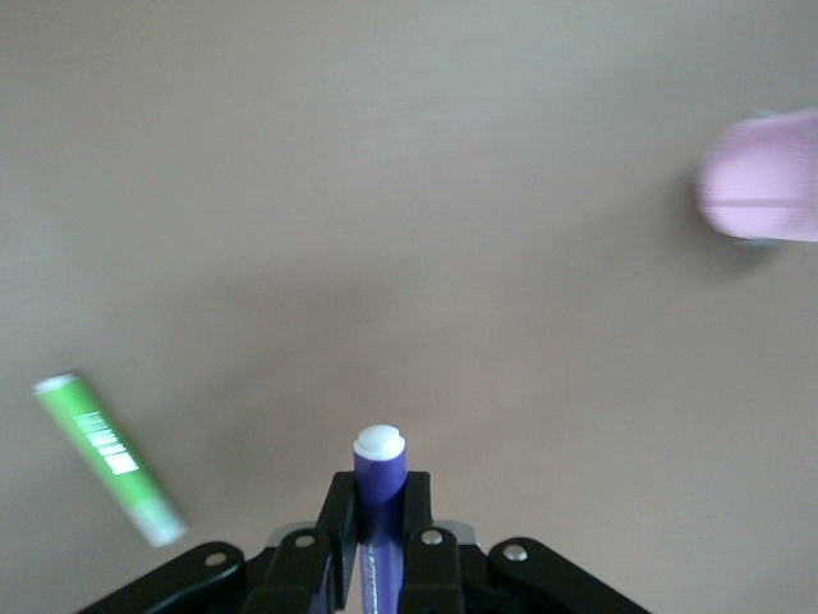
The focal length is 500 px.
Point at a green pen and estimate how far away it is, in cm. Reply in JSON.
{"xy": [110, 456], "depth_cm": 32.2}
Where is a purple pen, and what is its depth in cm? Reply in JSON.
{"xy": [380, 476], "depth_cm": 14.2}
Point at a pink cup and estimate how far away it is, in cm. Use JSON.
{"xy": [764, 192], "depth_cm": 29.9}
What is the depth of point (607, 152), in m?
0.33
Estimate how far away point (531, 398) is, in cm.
36.4
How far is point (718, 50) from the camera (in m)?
0.33
